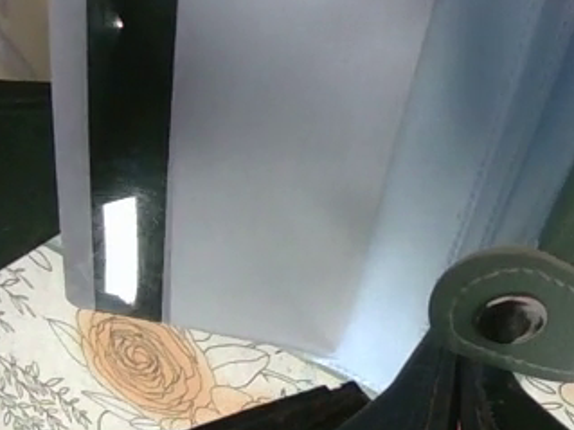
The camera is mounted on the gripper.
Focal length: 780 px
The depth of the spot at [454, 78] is 11 centimetres.
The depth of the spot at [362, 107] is 12 centimetres.
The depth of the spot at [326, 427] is 11 centimetres.
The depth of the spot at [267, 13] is 12 centimetres.
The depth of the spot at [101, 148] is 14 centimetres.
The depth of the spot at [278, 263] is 15 centimetres.
